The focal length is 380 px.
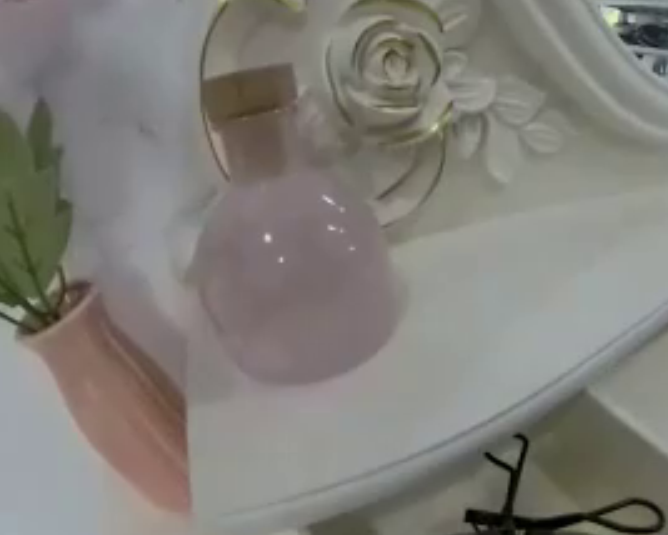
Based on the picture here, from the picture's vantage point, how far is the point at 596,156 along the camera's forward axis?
23.3cm

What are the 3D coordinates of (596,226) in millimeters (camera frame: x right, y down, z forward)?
(172, -36, 217)

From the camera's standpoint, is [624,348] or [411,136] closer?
[624,348]

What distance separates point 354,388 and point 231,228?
0.071 metres

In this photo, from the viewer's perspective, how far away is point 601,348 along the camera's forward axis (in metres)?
0.122

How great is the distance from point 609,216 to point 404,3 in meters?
0.197

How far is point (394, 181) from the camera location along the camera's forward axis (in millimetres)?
205

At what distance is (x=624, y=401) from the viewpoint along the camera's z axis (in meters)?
0.184

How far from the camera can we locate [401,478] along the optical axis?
0.107 metres

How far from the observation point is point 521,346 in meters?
0.135

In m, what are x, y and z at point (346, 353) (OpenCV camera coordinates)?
(0.004, 0.033, 0.150)

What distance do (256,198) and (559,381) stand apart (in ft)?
0.414

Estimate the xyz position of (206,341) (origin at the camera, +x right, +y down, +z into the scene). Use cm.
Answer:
(-6.1, 3.3, 18.9)

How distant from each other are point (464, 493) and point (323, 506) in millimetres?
102

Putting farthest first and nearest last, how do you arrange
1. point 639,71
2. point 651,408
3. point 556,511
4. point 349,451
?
1. point 639,71
2. point 651,408
3. point 556,511
4. point 349,451

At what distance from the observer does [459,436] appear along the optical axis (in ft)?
0.360

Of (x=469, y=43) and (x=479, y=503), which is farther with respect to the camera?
(x=469, y=43)

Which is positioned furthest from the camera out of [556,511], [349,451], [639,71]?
[639,71]

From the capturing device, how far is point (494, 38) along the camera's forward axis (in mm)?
187

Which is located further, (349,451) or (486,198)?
(486,198)

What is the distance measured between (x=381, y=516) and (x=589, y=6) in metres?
0.306

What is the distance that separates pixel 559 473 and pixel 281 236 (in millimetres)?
178

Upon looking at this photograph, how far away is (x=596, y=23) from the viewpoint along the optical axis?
0.175m
